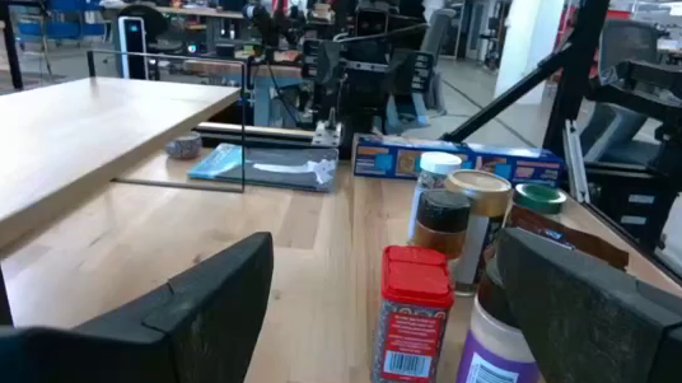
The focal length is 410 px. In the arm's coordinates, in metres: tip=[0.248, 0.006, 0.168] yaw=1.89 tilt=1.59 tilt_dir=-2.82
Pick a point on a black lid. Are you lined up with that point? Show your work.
Black lid: pixel (443, 209)
Spot straight below the gripper: below the picture
Error right in the picture ≈ 0.071 m
Error up in the picture ≈ 0.209 m
Picture right, in the arm's axes = (cos(yaw), sin(yaw)) = (cos(1.89), sin(1.89)) = (-0.314, 0.949)
Picture up, in the arm's axes = (-sin(yaw), cos(yaw)) = (-0.949, -0.314)
Move = error right × picture right + error up × picture up = 0.071 × (-0.314, 0.949) + 0.209 × (-0.949, -0.314) = (-0.221, 0.002) m
New position = tip + move = (0.248, 0.006) + (-0.221, 0.002) = (0.027, 0.008) m
Distance to move = √((-0.221)² + 0.002²) = 0.221 m
Lined up (within 0.02 m)? 0.221 ≥ 0.02, so no
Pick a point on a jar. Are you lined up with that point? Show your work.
Jar: pixel (438, 163)
Spot straight below the gripper: below the picture
Error right in the picture ≈ 0.082 m
Error up in the picture ≈ 0.289 m
Picture right, in the arm's axes = (cos(yaw), sin(yaw)) = (cos(1.89), sin(1.89)) = (-0.314, 0.949)
Picture up, in the arm's axes = (-sin(yaw), cos(yaw)) = (-0.949, -0.314)
Move = error right × picture right + error up × picture up = 0.082 × (-0.314, 0.949) + 0.289 × (-0.949, -0.314) = (-0.300, -0.013) m
New position = tip + move = (0.248, 0.006) + (-0.300, -0.013) = (-0.052, -0.007) m
Distance to move = √((-0.300)² + (-0.013)²) = 0.300 m
Lined up (within 0.02 m)? 0.300 ≥ 0.02, so no
